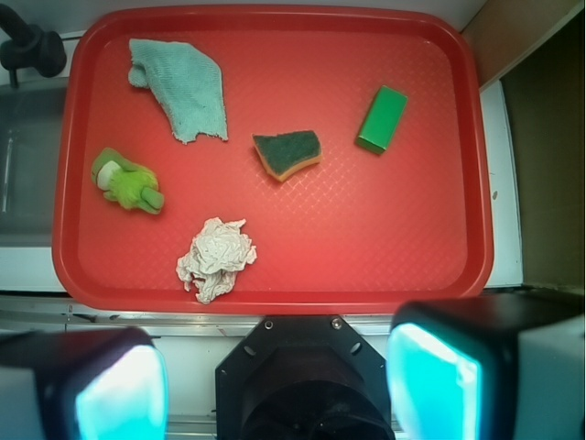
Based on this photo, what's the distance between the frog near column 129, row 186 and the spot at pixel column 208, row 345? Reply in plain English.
Roughly 0.158 m in a straight line.
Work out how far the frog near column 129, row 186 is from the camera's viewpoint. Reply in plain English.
About 0.252 m.
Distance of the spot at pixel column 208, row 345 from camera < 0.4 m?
Yes.
